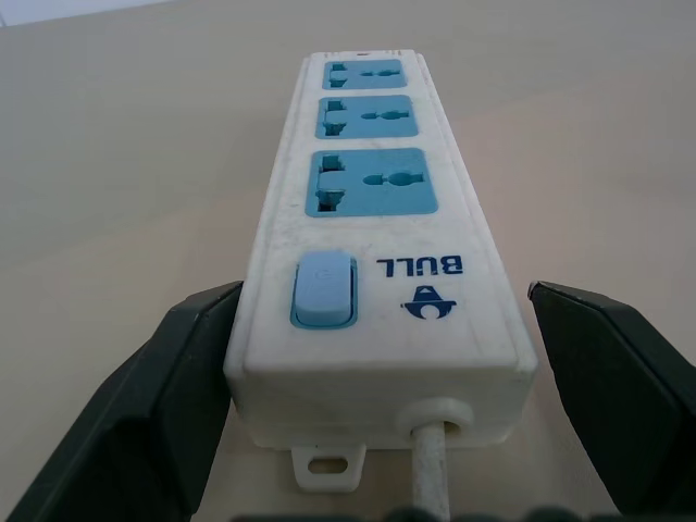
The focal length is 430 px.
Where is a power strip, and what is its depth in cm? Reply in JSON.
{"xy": [377, 328], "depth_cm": 7.7}
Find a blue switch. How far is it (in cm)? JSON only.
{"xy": [324, 283], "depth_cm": 8.2}
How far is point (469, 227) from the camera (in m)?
0.10
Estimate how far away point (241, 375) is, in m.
0.07
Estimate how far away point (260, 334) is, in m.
0.07
